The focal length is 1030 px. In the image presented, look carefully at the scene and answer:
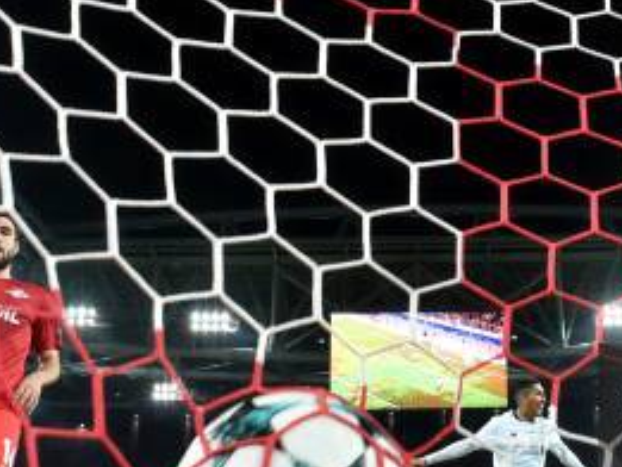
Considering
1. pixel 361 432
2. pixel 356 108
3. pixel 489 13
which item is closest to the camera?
pixel 361 432

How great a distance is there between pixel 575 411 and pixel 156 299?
19311mm

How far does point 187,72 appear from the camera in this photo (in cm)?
419

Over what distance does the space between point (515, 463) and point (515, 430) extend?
313 mm

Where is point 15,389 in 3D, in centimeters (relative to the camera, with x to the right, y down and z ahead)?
(-83, 45, 308)

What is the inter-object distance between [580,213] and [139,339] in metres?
7.85

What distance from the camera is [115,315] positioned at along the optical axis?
55.8 feet

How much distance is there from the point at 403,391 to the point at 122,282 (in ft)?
18.9

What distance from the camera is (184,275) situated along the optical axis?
16.3m

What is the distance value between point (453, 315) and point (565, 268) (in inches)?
116

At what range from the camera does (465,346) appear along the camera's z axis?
12612 millimetres

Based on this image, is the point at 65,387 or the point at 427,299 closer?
the point at 427,299

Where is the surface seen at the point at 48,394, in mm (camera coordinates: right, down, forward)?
(-4776, 2990, 19948)

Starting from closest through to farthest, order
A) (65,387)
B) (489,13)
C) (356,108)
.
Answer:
(489,13)
(356,108)
(65,387)

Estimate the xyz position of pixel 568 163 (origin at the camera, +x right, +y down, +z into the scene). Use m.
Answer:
(3.30, -0.91, 12.92)

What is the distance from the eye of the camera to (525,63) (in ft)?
34.9

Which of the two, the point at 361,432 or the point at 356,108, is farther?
the point at 356,108

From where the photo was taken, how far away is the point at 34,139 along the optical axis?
1264 cm

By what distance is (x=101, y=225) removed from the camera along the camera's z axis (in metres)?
17.0

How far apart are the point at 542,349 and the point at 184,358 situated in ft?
19.4

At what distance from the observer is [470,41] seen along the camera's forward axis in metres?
7.91

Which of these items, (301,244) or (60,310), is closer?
(60,310)

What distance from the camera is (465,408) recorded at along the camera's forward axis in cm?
1597
